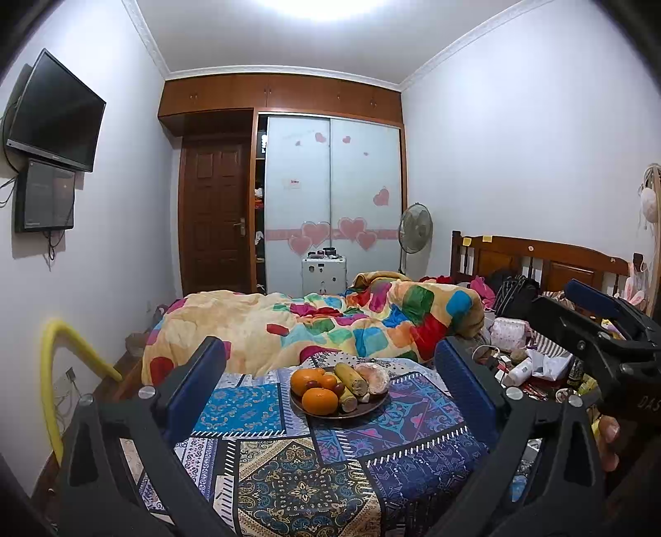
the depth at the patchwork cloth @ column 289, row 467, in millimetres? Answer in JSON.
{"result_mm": 280}
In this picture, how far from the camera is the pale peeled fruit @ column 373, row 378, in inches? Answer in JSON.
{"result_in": 18.1}
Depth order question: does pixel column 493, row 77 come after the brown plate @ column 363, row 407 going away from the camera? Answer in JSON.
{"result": true}
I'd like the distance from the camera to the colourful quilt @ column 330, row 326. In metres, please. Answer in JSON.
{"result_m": 0.938}
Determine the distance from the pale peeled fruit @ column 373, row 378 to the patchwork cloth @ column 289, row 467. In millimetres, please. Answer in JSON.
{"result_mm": 241}
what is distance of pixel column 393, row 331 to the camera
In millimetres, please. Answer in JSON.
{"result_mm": 864}
